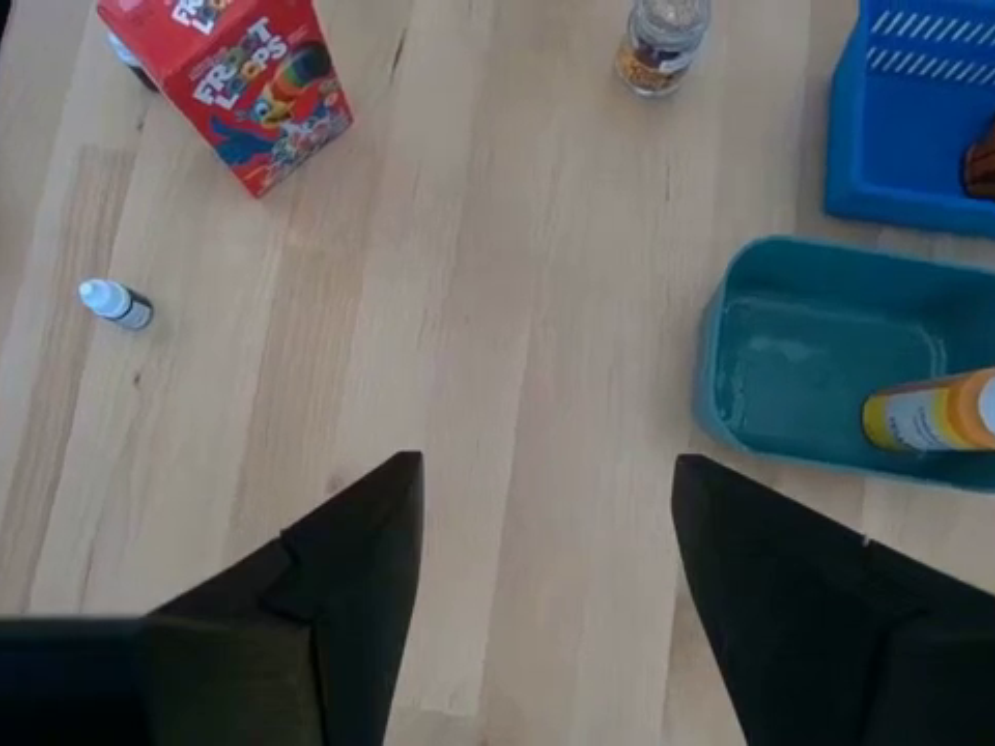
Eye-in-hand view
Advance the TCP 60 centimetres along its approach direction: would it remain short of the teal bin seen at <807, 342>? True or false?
false
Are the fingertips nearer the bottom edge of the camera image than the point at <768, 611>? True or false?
false
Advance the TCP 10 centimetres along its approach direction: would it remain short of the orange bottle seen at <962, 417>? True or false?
true
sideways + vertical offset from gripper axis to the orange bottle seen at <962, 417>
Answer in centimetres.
19.1 to the right; 6.4 down
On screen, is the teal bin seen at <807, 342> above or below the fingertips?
above
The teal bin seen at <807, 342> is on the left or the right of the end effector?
right
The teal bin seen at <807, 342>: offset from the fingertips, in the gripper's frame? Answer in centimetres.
16.0 to the right; 5.9 down; 25.3 forward
